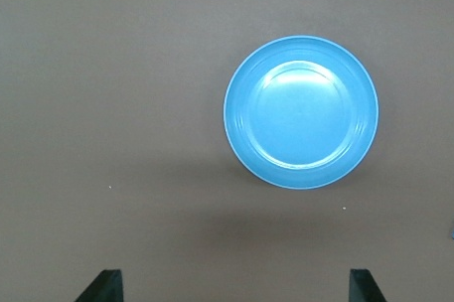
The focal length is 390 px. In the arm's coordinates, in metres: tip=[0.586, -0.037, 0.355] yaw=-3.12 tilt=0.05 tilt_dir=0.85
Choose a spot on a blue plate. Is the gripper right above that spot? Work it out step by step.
Blue plate: pixel (299, 112)
Where the gripper would land: (263, 145)
Error right in the picture ~ 0.048 m
Error up in the picture ~ 0.043 m
Picture right, in the arm's axes = (cos(yaw), sin(yaw)) = (cos(-3.12), sin(-3.12)) = (-1.000, -0.022)
Picture up, in the arm's axes = (-sin(yaw), cos(yaw)) = (0.022, -1.000)
Move = error right * picture right + error up * picture up = 0.048 * (-1.000, -0.022) + 0.043 * (0.022, -1.000) = (-0.047, -0.044) m
Goal = tip + move = (0.586, -0.037) + (-0.047, -0.044) = (0.539, -0.081) m
Distance to move = sqrt((-0.047)**2 + (-0.044)**2) = 0.064 m
Lined up (within 0.02 m)? 0.064 >= 0.02, so no
